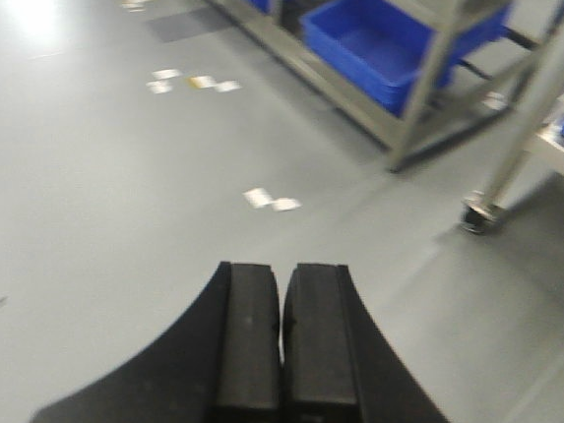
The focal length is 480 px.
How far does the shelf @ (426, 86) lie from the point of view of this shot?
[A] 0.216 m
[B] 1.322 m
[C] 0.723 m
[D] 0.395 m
[B]
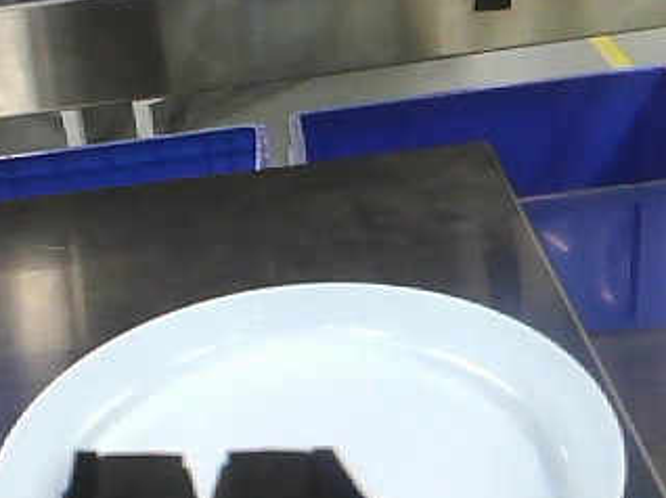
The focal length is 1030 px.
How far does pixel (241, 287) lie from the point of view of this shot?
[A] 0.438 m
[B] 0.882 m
[A]
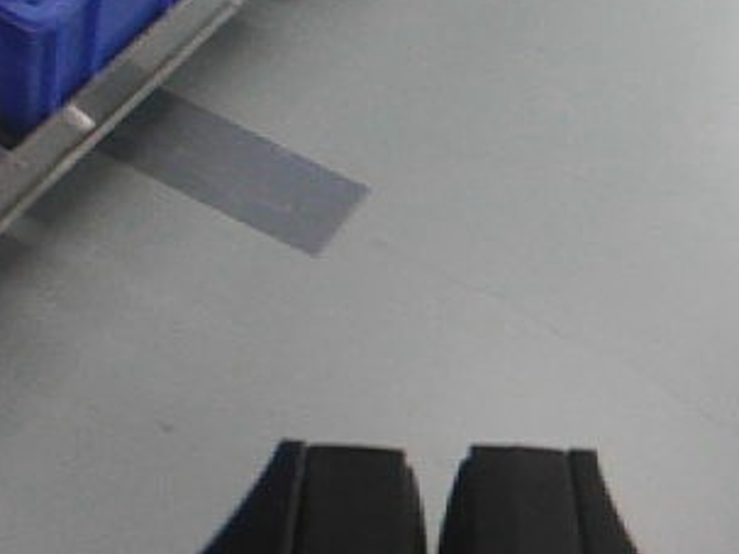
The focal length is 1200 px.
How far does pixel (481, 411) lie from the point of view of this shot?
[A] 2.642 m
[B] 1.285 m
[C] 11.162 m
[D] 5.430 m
[B]
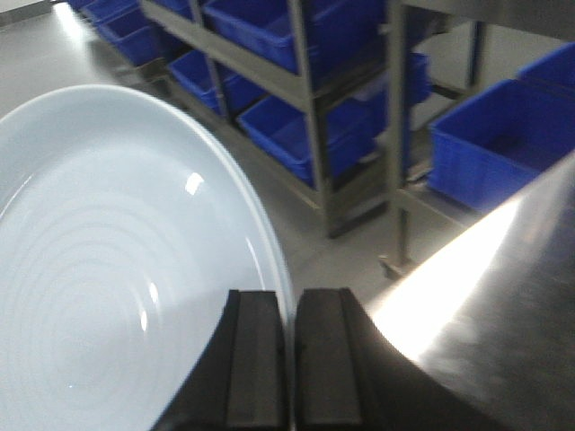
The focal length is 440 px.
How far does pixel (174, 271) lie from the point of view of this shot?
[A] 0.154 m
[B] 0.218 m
[A]
